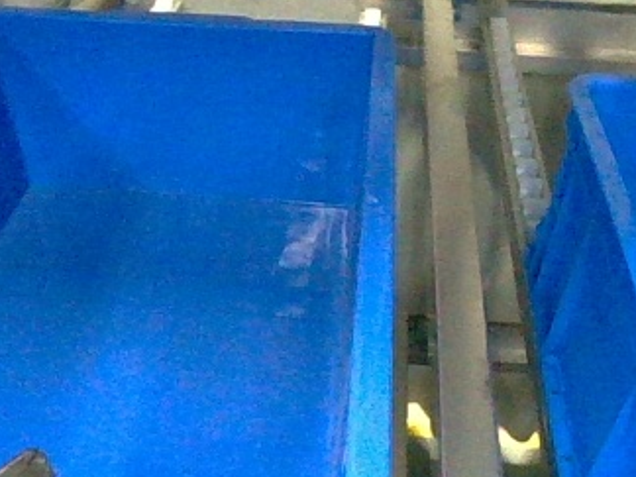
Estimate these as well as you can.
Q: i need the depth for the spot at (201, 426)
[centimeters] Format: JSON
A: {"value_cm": 53.2}
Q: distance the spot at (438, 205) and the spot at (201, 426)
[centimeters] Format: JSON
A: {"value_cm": 28.6}
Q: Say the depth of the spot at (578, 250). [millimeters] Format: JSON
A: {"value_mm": 538}
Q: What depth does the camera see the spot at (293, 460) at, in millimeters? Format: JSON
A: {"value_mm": 512}
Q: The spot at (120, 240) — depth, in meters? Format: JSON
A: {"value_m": 0.696}
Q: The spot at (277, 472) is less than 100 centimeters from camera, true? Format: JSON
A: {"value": true}
